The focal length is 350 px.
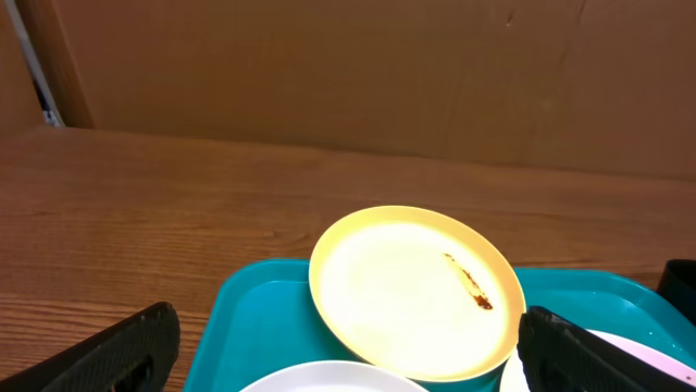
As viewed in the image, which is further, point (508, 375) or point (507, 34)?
point (507, 34)

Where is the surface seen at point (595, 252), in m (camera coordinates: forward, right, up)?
(0.415, 0.290, -0.065)

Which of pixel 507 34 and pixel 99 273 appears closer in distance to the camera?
pixel 99 273

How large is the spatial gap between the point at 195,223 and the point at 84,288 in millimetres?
120

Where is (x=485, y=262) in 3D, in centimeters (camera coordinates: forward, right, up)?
(33.8, 13.0, -6.3)

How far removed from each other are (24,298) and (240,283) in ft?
0.582

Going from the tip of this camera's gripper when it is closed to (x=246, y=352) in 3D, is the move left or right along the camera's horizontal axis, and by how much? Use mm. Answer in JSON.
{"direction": "left", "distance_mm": 77}

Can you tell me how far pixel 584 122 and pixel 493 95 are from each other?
0.165 meters

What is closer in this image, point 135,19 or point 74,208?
point 74,208

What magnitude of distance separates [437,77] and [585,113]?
253 mm

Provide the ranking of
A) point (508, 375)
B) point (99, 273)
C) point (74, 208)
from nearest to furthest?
point (508, 375) → point (99, 273) → point (74, 208)

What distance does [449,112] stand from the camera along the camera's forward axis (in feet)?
1.896

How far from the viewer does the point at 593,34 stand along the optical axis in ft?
1.655

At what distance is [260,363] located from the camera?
25.8 cm

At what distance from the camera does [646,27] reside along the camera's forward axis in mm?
498

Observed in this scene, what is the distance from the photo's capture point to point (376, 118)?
1.936ft

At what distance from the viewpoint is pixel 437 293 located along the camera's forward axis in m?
0.323

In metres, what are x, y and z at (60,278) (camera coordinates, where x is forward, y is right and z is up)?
(0.314, -0.261, -0.073)

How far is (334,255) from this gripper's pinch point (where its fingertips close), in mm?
240

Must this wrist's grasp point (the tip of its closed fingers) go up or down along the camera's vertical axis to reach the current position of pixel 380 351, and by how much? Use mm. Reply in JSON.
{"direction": "down", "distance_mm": 84}

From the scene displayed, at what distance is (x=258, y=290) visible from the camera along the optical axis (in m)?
0.319

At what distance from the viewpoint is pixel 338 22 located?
513 millimetres

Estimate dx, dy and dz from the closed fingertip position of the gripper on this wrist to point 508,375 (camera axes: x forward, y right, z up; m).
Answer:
(0.157, 0.115, -0.094)

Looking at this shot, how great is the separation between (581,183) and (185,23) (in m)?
0.676

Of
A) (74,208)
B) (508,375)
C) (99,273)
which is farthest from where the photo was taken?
(74,208)

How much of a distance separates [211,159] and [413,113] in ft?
1.082

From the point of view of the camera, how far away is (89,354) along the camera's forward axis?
65 millimetres
